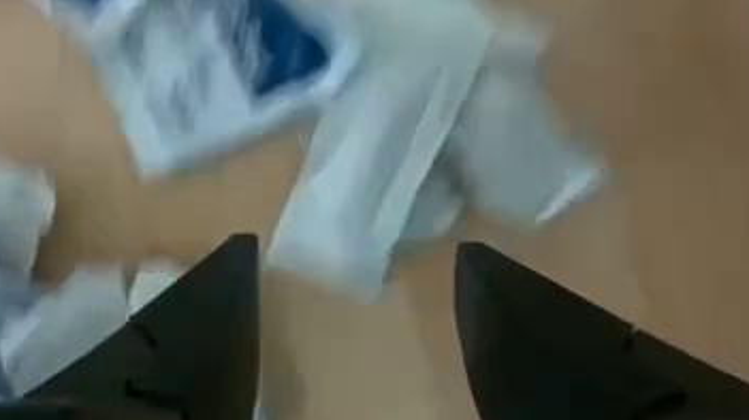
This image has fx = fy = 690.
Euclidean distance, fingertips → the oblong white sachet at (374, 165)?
About 2cm.

